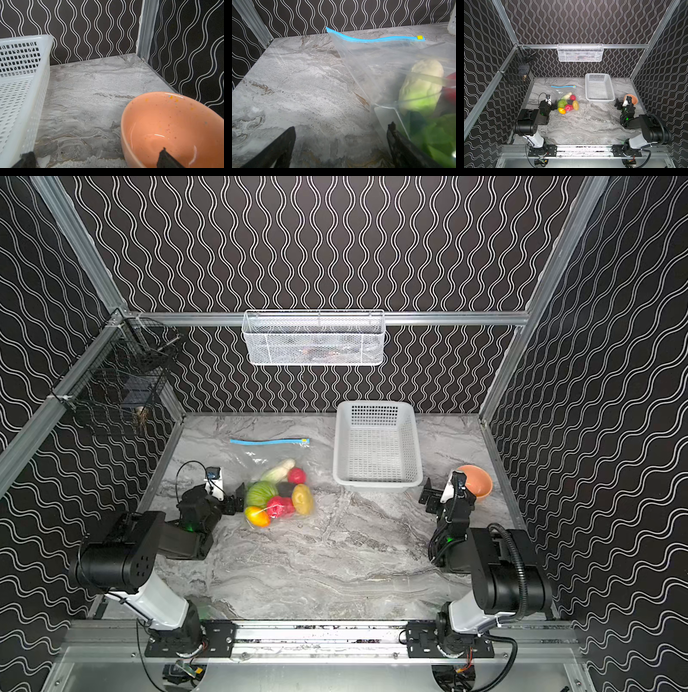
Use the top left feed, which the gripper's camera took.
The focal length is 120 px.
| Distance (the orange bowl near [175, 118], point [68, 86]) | 25 cm |
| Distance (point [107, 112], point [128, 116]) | 10 cm |
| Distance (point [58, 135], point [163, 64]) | 39 cm |
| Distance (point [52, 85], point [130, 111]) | 24 cm |
